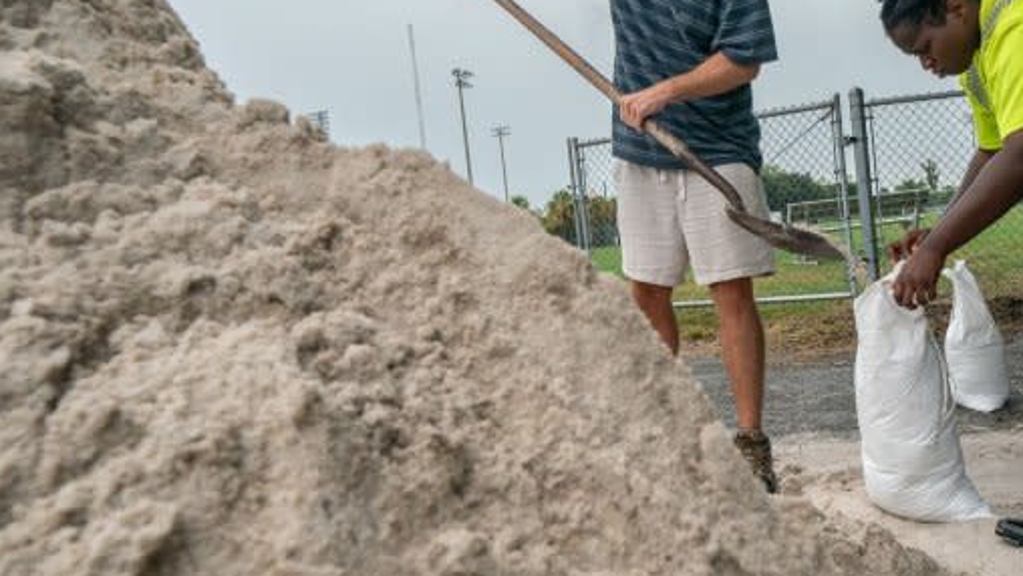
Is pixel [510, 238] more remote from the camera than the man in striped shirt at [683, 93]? Nope
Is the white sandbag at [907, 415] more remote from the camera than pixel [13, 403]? Yep
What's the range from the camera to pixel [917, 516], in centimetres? 312.4 centimetres
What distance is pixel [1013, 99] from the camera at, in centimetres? 272.4 centimetres
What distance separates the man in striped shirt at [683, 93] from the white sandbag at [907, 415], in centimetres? 101.3 centimetres
